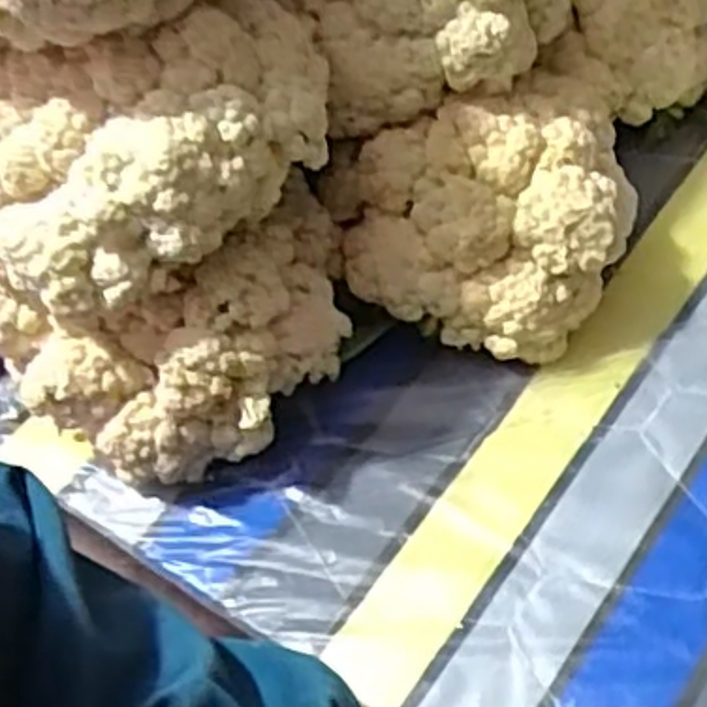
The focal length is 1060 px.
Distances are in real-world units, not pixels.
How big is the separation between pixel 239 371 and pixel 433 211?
138mm

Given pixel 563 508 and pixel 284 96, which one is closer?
pixel 284 96

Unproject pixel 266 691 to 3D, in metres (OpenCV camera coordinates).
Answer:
(-0.037, 0.143, 0.444)

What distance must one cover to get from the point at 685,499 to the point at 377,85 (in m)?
0.278

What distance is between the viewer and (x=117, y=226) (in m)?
0.480

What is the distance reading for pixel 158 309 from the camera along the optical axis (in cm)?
52.6

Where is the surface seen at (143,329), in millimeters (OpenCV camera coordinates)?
(-104, -11, 544)

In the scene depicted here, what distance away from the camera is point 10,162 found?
1.596 ft

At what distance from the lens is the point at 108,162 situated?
18.60 inches

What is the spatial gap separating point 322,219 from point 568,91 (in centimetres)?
16.8

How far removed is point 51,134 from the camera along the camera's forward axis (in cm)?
47.7

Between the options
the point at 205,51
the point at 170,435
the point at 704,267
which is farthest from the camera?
the point at 704,267

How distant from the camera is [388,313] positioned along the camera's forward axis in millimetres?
612

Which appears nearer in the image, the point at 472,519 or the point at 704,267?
the point at 472,519

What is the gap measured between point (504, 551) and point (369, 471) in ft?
0.289

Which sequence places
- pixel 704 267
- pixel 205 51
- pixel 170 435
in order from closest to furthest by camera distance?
1. pixel 205 51
2. pixel 170 435
3. pixel 704 267

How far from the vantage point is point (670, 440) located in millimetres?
586

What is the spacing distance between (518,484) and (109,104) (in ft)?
0.925

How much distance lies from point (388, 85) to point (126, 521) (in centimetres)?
27.1

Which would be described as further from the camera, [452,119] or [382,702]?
[452,119]

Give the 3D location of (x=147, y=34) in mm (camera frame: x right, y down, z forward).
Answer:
(-88, -137, 478)

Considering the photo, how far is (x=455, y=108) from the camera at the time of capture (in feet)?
1.911

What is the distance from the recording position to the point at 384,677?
51.8cm
